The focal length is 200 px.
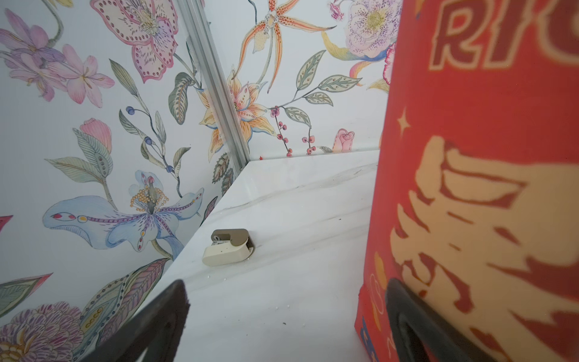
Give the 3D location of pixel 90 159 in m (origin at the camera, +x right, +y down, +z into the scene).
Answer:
(-0.254, -0.021, 0.264)

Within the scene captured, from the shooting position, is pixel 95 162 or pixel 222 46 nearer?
pixel 95 162

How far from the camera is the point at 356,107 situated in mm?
454

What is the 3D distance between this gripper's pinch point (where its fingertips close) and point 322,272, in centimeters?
15.5

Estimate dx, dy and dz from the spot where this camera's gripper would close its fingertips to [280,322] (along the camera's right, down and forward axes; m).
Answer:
(-0.007, 0.085, 0.105)

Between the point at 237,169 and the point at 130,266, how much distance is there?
320 mm

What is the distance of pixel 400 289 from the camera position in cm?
8.6

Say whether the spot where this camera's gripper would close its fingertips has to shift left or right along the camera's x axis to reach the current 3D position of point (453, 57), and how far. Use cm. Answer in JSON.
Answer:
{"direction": "right", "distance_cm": 4.7}

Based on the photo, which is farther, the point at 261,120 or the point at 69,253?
the point at 261,120

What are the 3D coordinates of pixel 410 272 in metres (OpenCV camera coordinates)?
(0.051, 0.037, 0.084)

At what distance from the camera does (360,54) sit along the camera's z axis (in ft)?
1.34

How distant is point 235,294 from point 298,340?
87 mm

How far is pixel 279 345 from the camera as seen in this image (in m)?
0.19

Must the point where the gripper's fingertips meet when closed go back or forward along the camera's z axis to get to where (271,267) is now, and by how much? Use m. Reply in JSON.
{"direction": "forward", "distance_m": 0.160}

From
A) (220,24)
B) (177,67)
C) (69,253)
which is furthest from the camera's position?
(220,24)

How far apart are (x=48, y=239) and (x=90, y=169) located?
84mm

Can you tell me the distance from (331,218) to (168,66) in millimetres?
398

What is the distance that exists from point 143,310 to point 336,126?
470 mm

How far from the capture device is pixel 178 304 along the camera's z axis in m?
0.09

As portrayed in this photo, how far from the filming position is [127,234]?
29.9 cm

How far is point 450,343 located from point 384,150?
6.8 cm

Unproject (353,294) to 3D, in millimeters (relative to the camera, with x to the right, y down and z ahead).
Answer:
(68, 113, 207)

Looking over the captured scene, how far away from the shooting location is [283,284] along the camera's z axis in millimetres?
233

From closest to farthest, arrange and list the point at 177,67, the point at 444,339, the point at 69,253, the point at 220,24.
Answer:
the point at 444,339
the point at 69,253
the point at 177,67
the point at 220,24

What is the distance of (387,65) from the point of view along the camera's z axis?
40.8 cm

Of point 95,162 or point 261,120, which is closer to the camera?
point 95,162

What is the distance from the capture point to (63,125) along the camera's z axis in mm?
241
